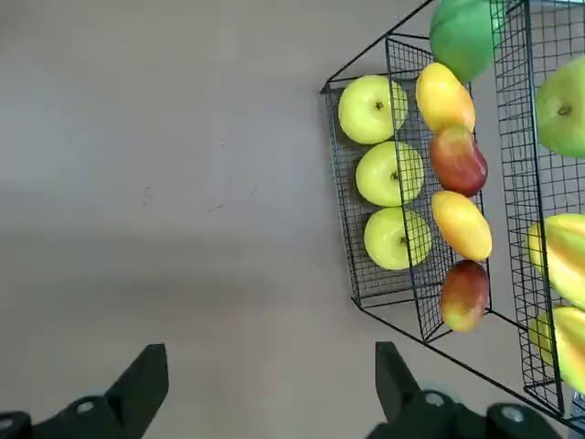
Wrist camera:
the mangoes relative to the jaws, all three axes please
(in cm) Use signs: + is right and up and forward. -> +22.9, +1.4, +31.3
